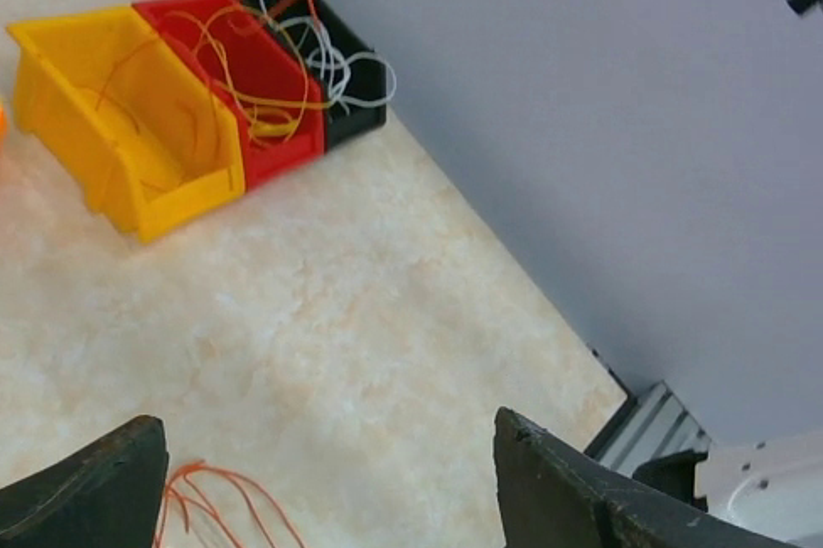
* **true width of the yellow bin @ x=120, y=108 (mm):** 133
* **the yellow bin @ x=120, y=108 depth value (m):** 0.60
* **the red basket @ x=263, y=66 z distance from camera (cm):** 64
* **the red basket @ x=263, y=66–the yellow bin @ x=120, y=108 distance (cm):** 14
